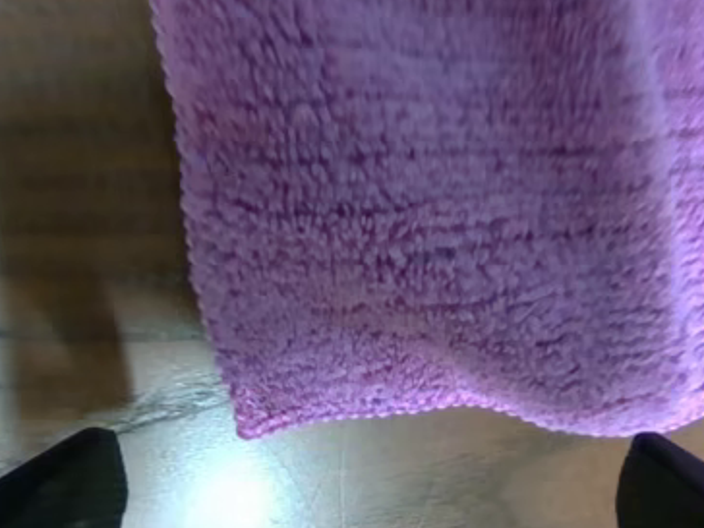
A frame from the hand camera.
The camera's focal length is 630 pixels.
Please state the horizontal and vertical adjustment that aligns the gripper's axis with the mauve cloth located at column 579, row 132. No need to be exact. To center the mauve cloth located at column 579, row 132 on the tool axis, the gripper moves 0.04 meters to the right and 0.04 meters up.
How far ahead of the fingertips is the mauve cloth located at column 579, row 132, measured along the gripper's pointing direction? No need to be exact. It's 0.03 meters.
